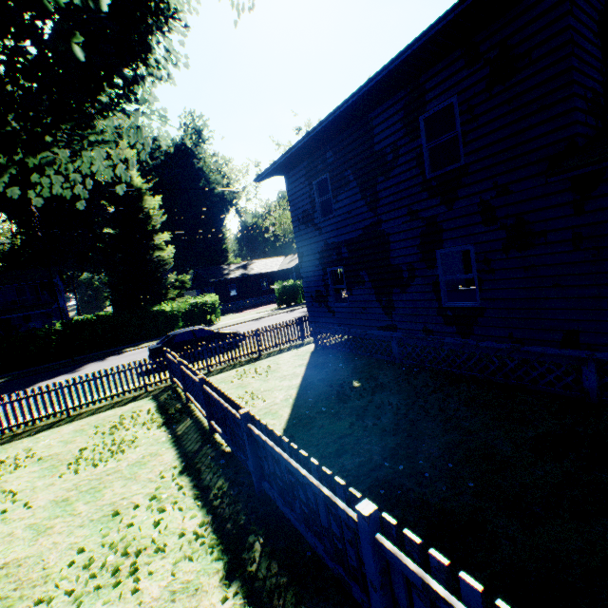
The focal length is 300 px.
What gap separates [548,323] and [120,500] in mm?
9330

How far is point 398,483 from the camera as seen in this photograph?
4914 millimetres

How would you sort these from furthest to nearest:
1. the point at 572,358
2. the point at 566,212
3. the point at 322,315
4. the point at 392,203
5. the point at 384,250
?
1. the point at 322,315
2. the point at 384,250
3. the point at 392,203
4. the point at 572,358
5. the point at 566,212

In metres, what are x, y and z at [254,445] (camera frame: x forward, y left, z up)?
(5.12, 0.84, -2.37)

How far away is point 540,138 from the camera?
19.8ft

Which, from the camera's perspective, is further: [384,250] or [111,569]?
[384,250]

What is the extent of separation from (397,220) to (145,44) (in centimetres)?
1025

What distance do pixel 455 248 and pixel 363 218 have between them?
3453 mm

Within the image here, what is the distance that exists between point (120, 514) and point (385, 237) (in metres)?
9.34

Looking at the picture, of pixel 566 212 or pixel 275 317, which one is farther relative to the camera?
pixel 275 317

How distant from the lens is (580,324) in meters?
6.09

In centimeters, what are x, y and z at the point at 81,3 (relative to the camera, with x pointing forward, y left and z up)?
(477, 350, 472)

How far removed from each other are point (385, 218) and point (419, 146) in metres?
2.17

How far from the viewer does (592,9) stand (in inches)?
237

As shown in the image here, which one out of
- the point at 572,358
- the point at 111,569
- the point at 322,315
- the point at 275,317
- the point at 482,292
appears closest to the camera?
the point at 111,569

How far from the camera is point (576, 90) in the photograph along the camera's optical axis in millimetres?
5539

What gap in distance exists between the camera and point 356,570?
3.09 m

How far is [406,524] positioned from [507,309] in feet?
17.7

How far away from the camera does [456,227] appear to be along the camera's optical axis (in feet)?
25.5

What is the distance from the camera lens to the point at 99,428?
30.1 ft

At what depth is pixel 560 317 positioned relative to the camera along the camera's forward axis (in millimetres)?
6352

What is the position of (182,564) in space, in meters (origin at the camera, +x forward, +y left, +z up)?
(4.11, 1.64, -3.53)
